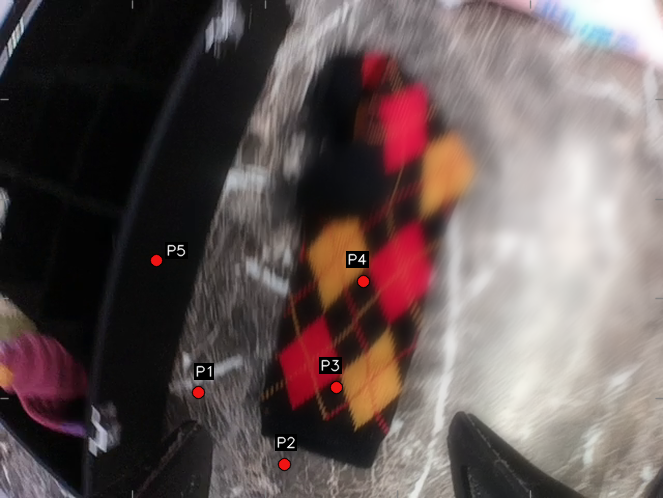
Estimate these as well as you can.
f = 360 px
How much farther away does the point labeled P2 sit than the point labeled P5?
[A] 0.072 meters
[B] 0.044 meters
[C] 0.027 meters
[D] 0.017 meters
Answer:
C
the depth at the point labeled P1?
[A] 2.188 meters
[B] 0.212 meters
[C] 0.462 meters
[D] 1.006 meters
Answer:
B
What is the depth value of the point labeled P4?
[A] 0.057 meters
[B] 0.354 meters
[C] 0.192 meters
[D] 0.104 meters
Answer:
C
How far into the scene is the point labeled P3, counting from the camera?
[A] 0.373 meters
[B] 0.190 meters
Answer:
B
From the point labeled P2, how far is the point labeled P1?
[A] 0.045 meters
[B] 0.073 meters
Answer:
B
